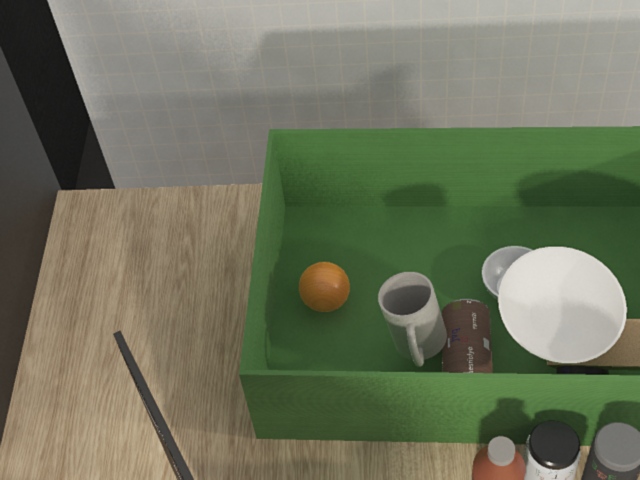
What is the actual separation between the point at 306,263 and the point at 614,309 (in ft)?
1.500

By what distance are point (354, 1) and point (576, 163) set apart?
467 millimetres

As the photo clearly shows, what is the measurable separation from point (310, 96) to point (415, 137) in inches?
17.57

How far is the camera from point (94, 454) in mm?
1374

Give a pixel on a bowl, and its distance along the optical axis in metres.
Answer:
(562, 305), 1.338 metres

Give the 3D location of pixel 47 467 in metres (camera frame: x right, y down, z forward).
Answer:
(-0.360, 0.301, 1.368)

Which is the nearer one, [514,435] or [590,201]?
[514,435]

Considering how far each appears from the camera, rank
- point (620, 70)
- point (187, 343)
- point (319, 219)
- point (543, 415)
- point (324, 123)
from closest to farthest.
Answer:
point (543, 415) → point (187, 343) → point (319, 219) → point (620, 70) → point (324, 123)

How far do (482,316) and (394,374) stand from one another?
0.219m

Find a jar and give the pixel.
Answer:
[552, 452]

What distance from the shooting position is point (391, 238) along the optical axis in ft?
5.087

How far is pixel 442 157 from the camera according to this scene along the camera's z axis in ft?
4.894

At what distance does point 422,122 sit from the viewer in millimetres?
1913

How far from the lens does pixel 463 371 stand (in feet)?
4.363

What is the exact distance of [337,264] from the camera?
5.017ft

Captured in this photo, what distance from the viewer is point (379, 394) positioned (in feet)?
4.113

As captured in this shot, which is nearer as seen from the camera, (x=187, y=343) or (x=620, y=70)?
(x=187, y=343)

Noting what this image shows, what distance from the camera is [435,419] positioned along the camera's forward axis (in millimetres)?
1296

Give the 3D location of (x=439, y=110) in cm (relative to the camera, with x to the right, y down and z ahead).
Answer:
(21.8, -23.6, 188.7)
